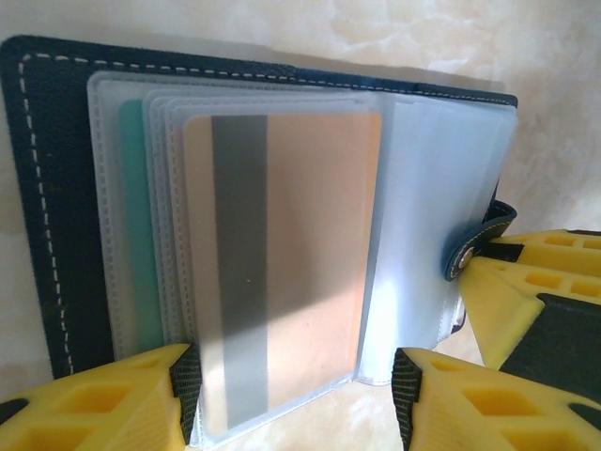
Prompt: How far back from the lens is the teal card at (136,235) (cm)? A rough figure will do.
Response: 8

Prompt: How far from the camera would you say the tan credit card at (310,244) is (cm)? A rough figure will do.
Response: 10

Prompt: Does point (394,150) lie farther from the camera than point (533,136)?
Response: No

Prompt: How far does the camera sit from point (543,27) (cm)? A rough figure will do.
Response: 15

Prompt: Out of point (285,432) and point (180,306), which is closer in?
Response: point (180,306)

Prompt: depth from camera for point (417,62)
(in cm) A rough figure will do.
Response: 12

